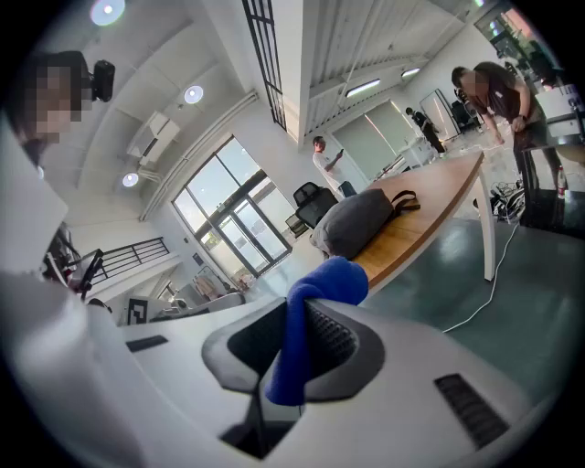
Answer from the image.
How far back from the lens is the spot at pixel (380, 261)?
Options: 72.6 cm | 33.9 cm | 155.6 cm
33.9 cm
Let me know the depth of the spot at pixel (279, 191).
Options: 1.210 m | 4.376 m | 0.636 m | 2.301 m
4.376 m
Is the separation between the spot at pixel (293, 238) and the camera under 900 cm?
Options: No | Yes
Yes
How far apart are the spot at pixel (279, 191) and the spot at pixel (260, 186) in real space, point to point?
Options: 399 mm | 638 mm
638 mm
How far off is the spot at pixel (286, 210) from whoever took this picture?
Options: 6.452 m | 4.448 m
4.448 m
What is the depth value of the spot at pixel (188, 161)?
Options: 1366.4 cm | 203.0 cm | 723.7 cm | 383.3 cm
383.3 cm
